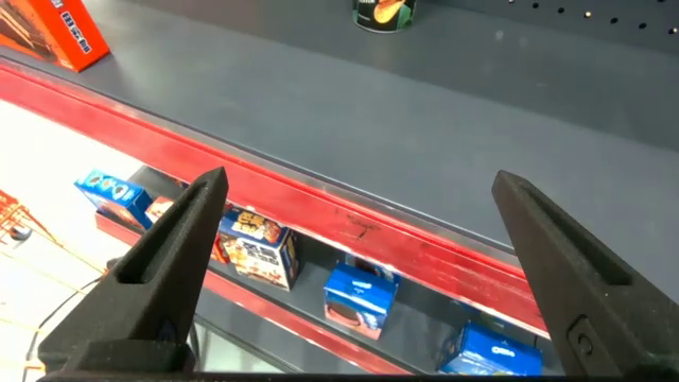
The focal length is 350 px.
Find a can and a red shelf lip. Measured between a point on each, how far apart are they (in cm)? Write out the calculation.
Can: pixel (383, 16), depth ≈ 35.0 cm
Red shelf lip: pixel (451, 268), depth ≈ 23.0 cm
Offset in the image plane ≈ 22.9 cm
Depth offset = 35.0 - 23.0 = 12.0 cm
Distance = √(offset in the image plane² + depth offset²) = √(22.9² + 12.0²) = 25.9 cm
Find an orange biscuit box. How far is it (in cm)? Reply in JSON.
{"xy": [48, 28], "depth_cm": 28.9}
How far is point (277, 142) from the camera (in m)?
0.272
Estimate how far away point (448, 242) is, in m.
0.225
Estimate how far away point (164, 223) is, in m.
0.092
